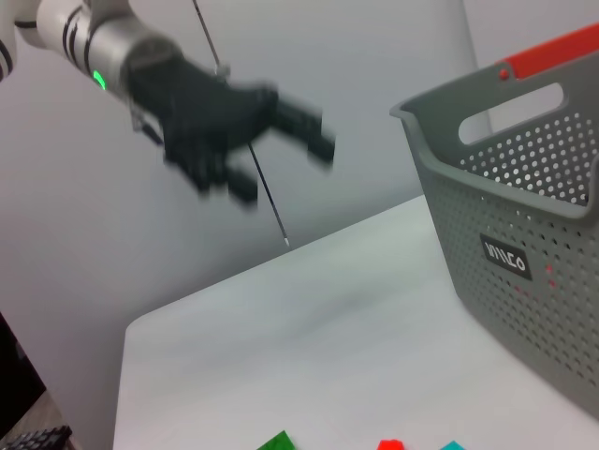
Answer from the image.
The point at x=327, y=186 is how far from the camera, in centimetres? Roughly is fine. Leave out the unit.
87
The point at x=274, y=70 is how far from the camera, in centimetres? Roughly is fine. Leave out the unit.
80
The point at x=120, y=236 is how far from the camera, in centimetres? Roughly is fine. Leave out the unit.
81
